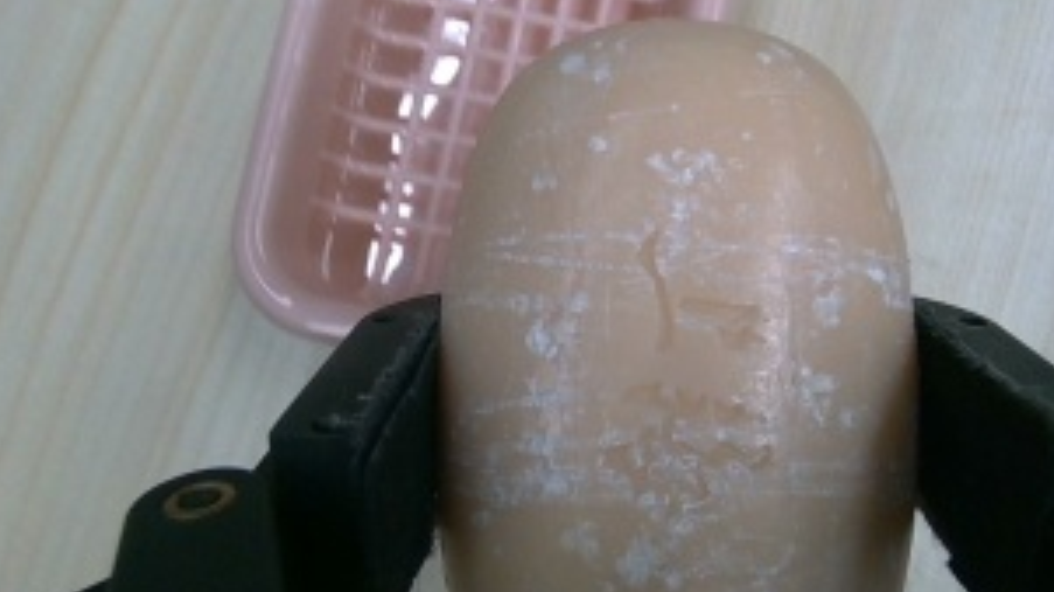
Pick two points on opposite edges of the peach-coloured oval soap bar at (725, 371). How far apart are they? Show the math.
Actual span ≈ 5.2 cm
Opposite edges: (442, 371), (915, 371)
Apparent span = 915 − 442 = 473 px
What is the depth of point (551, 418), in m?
0.07
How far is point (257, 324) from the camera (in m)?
0.18
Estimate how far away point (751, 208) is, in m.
0.08
